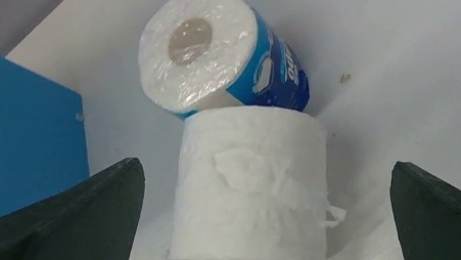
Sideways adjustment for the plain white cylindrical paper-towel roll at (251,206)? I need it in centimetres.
left 1.1 cm
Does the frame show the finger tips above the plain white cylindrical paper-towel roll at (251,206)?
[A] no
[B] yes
[B]
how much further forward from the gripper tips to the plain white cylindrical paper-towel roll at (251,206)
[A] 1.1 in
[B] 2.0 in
[B]
